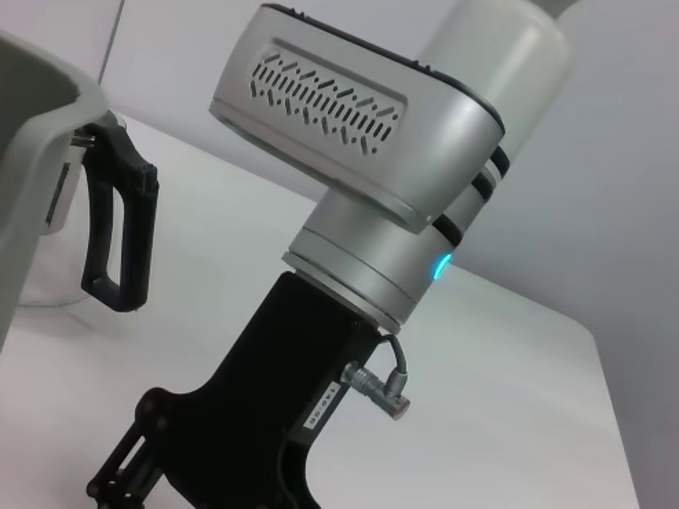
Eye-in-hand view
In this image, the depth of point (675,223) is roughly 35.1 inches.
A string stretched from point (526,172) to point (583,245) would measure 4.0 inches.
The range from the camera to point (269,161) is 36.4 inches.
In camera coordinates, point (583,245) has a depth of 36.0 inches.
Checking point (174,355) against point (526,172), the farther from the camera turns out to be point (526,172).
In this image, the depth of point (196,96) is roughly 35.7 inches.
